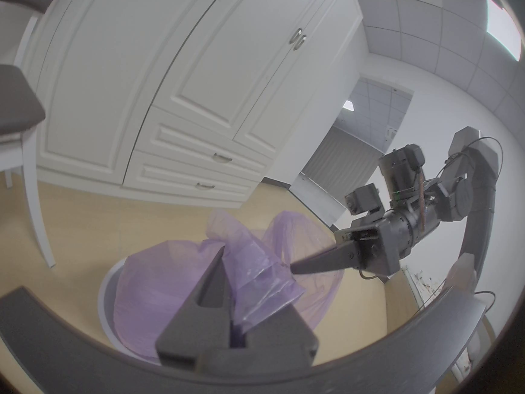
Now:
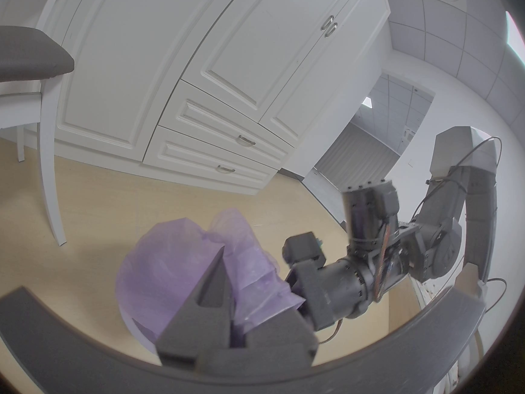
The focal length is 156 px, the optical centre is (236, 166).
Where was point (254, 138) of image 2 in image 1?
[230, 154]
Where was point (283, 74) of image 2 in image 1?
[253, 91]
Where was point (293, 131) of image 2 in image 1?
[269, 143]
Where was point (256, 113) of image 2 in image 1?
[229, 131]
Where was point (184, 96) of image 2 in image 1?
[156, 121]
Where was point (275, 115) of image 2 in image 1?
[249, 131]
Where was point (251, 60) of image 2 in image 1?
[219, 81]
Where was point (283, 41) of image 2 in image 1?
[251, 59]
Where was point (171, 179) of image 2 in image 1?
[152, 199]
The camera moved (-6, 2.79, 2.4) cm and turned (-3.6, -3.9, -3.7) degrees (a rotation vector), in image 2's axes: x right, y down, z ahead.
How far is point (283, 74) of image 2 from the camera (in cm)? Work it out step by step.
Match in image 1: (253, 91)
Lens distortion: too large to triangulate
Depth ≈ 60.6 cm
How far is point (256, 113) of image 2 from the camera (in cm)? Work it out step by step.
Match in image 1: (229, 131)
Lens distortion: small
Corrected for the turn = (229, 131) rotated by (3.6, 3.9, 3.7) degrees = (242, 121)
Disparity in x = 242 − 256 = -14 px
Pixels from centre = 242 − 236 = 6 px
Depth = (focal length × move right − pixels from centre × move ahead) / disparity = (156 × (-6) − 6 × 2.4) / (-14) = (-936 − 14.4) / (-14) = -950.4 / (-14) = 67.9 cm
